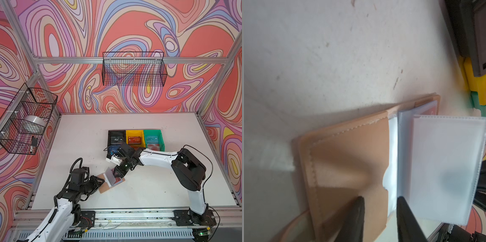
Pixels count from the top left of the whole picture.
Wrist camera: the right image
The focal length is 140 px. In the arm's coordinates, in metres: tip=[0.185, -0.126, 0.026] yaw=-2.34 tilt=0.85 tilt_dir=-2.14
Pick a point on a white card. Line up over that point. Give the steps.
White card: pixel (392, 154)
Where the gripper would land: (366, 197)
Offset right in the image ≈ 0.031 m
Offset up in the image ≈ 0.020 m
Image right, in the arm's axes = (cos(yaw), sin(yaw)) = (cos(-2.34), sin(-2.34)) = (-0.696, -0.718)
Image up, in the arm's axes = (-sin(yaw), cos(yaw)) = (0.718, -0.696)
Move = offset right × image right + offset up × image up = 0.031 × (-0.696, -0.718) + 0.020 × (0.718, -0.696) = (-0.007, -0.036) m
New position = tip + move = (0.185, -0.126) + (-0.007, -0.036) = (0.178, -0.162) m
Distance to move = √((-0.007)² + (-0.036)²) = 0.037 m
Lined up before moving (within 0.02 m)? 0.037 ≥ 0.02, so no
